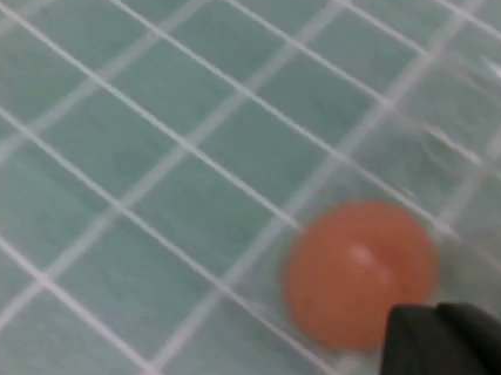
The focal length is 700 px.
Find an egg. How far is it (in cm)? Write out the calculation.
Position in the image: (360, 272)
Edge pixels: (299, 328), (416, 218)
Size in pixels = √((416 - 299)² + (328 - 218)²) = 161 px
Actual size ≈ 5.5 cm
Distance = focal length × actual size / size in pixels = 700 × 5.5 / 161 = 23.9 cm
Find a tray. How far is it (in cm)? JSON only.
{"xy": [487, 107], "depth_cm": 31.3}
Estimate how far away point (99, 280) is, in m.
0.243
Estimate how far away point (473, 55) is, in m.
0.329
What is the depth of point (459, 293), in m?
0.260
